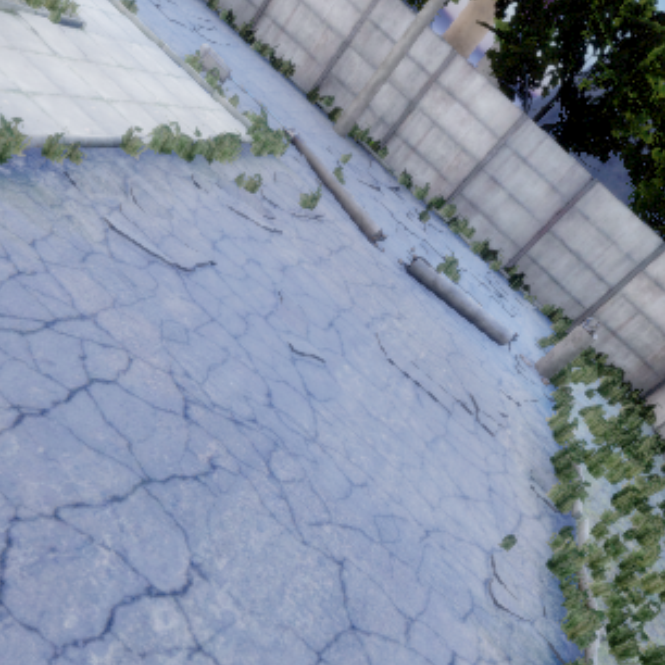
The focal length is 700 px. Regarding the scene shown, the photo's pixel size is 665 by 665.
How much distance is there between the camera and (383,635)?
5.87 m

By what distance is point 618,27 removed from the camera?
26.9m

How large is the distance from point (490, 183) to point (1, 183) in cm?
1920

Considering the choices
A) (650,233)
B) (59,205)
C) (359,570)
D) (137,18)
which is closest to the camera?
(359,570)

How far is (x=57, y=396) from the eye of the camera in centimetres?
536

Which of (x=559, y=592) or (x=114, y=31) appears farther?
(x=114, y=31)

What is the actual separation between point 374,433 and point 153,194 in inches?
176

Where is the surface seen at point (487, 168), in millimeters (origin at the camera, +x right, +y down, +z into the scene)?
(4758, -4976, 24222)

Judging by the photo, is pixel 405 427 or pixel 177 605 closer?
pixel 177 605

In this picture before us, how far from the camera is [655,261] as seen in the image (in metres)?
23.5

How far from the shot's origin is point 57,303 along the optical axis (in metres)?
6.33

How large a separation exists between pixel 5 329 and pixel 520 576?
661cm

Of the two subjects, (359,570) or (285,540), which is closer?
(285,540)

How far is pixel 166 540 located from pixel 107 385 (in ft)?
5.28

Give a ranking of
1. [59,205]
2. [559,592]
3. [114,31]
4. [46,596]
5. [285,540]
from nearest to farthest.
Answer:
[46,596]
[285,540]
[59,205]
[559,592]
[114,31]

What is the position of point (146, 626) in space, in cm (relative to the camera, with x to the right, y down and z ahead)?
(-123, 195, 424)

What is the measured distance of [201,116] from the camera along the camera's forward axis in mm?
14267

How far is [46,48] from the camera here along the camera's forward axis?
1123cm

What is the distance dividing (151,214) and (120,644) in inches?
250

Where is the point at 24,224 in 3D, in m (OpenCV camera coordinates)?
(-3.13, -1.06, 6.96)

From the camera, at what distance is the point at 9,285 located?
604cm

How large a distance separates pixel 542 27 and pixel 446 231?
433 inches

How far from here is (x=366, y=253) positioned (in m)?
15.0
